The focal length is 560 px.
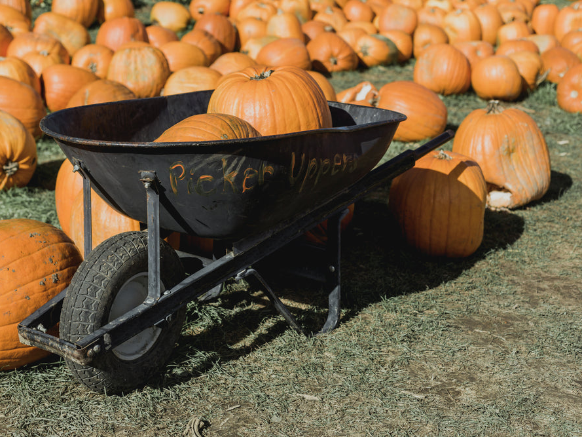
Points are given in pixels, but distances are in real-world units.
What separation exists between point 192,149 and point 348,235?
7.51ft

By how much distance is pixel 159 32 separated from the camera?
8.25 meters

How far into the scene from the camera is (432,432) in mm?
2219

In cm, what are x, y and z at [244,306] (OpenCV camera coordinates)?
(-26, 49, 313)

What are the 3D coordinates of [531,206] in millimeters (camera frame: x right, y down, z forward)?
(1951, -101, 4556)

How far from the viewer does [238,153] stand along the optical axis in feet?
6.62

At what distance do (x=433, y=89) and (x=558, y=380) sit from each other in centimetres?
572

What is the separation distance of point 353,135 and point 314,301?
1116mm

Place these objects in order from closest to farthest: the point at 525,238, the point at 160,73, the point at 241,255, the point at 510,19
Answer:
the point at 241,255, the point at 525,238, the point at 160,73, the point at 510,19

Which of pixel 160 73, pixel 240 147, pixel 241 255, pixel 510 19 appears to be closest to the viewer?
pixel 240 147

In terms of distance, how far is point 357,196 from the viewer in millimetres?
2916

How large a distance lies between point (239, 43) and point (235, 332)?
7267 mm

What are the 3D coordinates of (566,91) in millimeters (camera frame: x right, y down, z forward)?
(3494, -1610, 7136)

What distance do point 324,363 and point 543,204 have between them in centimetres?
284

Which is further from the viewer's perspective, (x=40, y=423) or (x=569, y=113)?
(x=569, y=113)

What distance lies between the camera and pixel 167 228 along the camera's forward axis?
235 cm

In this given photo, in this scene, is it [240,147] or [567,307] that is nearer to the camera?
[240,147]

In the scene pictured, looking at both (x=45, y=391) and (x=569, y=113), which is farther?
(x=569, y=113)

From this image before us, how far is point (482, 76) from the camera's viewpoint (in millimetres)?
7305

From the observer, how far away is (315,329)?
2.95m

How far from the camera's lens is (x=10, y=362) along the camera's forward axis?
2424mm

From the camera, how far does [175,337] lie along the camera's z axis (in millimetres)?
2462

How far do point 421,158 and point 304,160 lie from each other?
177cm
